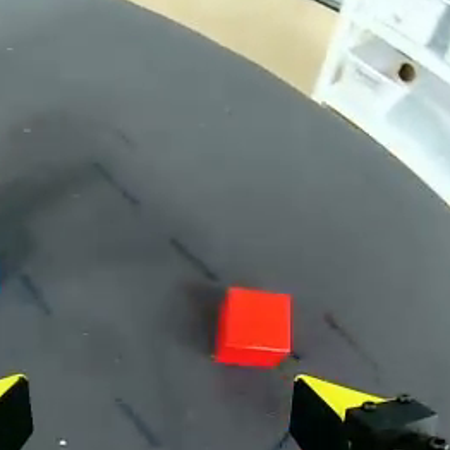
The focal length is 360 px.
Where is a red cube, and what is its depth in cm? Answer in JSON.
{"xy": [255, 328], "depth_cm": 16.1}
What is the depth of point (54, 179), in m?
0.24
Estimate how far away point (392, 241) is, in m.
0.23
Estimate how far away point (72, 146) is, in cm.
25.8
